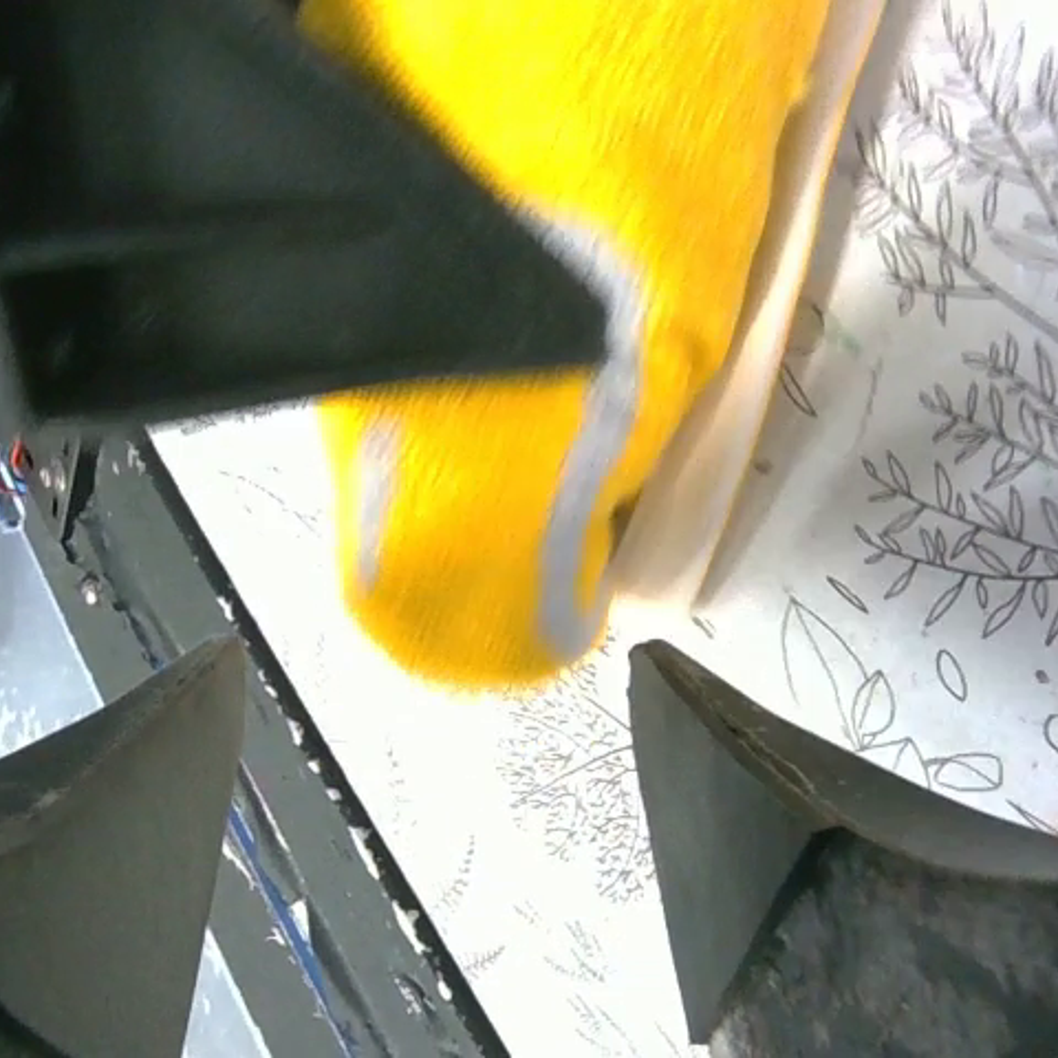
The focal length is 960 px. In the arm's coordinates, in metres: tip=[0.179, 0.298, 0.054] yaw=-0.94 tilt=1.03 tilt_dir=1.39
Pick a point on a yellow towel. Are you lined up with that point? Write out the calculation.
Yellow towel: at (609, 104)
Spot straight below the gripper: (435, 651)
Gap right in the image ≈ 0.024 m
Gap up in the image ≈ 0.077 m
Image right, in the arm's axes = (cos(yaw), sin(yaw)) = (cos(-0.94), sin(-0.94)) = (0.590, -0.808)
Image up, in the arm's axes = (-sin(yaw), cos(yaw)) = (0.808, 0.590)
Move = gap right × image right + gap up × image up = 0.024 × (0.590, -0.808) + 0.077 × (0.808, 0.590) = (0.076, 0.026) m
Target = tip + move = (0.179, 0.298) + (0.076, 0.026) = (0.255, 0.324) m
Length of the move = √(0.076² + 0.026²) = 0.080 m
Lined up (within 0.02 m)? 0.080 ≥ 0.02, so no
